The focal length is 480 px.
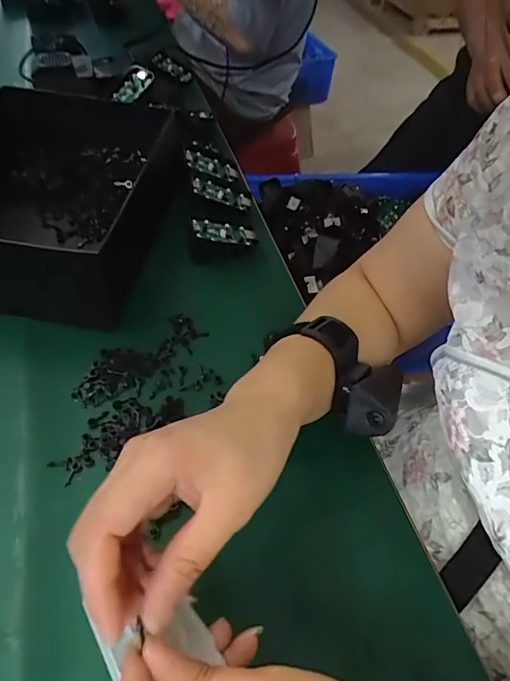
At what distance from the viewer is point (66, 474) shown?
322mm

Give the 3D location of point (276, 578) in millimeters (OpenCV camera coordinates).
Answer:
(13, 147, 293)

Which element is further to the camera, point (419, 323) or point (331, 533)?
point (419, 323)

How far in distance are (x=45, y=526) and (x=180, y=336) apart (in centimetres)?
17.4

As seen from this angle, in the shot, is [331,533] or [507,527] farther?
[331,533]

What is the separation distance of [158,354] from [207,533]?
0.201m

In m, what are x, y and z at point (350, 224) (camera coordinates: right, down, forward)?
(0.159, -0.193, 0.796)

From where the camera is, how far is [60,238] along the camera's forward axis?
46.3 centimetres

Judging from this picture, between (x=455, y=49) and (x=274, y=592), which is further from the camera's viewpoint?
(x=455, y=49)

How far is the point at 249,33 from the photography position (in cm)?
75.8

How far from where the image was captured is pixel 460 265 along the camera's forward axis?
0.281m

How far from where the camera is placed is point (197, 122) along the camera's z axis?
0.569 metres

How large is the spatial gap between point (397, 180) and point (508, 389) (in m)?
0.688

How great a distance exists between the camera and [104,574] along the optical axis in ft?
0.619

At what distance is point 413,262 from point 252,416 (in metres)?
0.184

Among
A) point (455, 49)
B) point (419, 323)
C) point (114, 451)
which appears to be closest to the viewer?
point (114, 451)

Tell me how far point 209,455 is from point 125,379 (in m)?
0.178

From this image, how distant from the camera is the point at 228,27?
28.99 inches

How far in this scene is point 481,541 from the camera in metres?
0.314

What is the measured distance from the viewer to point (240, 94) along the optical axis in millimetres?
852

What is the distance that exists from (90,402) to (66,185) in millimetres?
260

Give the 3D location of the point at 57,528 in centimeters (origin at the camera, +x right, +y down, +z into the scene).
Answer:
(-12.5, 11.9, 30.1)

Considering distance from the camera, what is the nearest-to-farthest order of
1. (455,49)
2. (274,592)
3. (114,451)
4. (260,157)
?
(274,592), (114,451), (260,157), (455,49)
